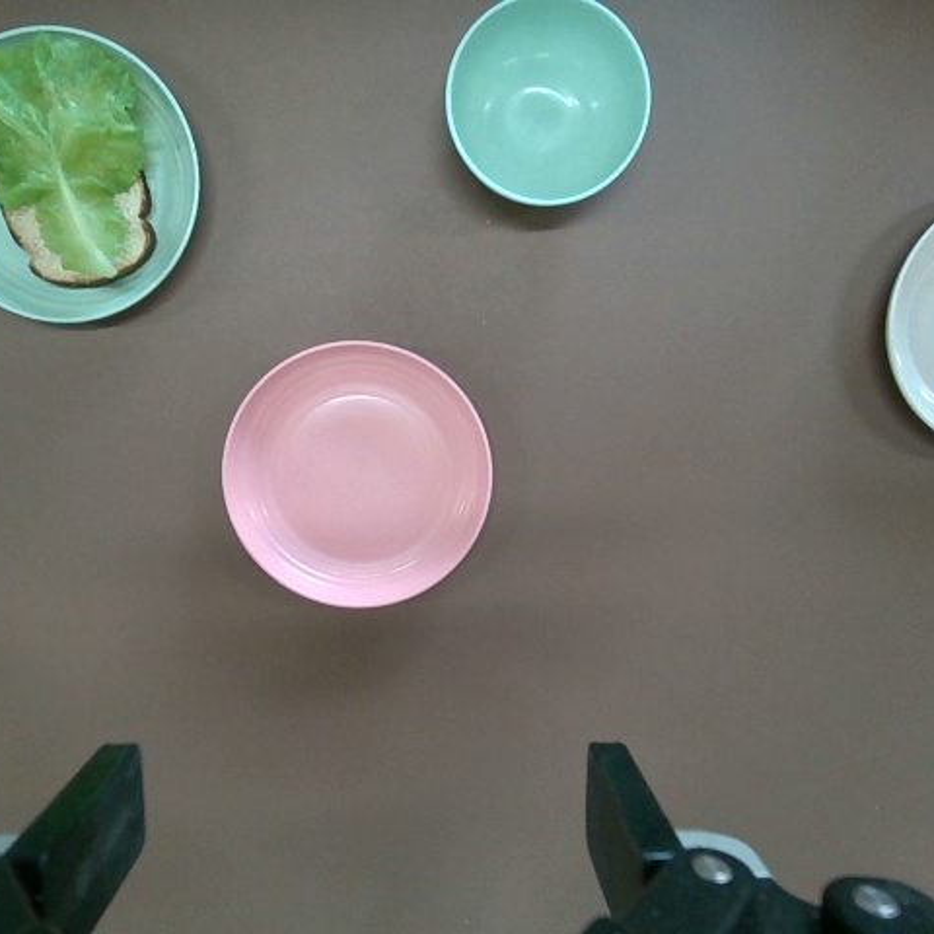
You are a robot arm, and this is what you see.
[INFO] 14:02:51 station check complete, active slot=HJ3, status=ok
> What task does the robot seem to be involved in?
Probably making a sandwich
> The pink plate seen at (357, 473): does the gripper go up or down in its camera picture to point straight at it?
Up.
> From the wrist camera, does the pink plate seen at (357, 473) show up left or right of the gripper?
Left.
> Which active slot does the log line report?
The active slot is HJ3.
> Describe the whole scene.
A brown surface is seen from above, with an empty pink plate near the middle and an empty mint-green bowl at the top. At the upper left, a green plate holds a slice of bread topped with a lettuce leaf, and part of a white dish shows at the right edge. Two dark gripper fingers reach in from the bottom.
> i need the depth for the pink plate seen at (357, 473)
22.6 inches.
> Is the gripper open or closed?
Open
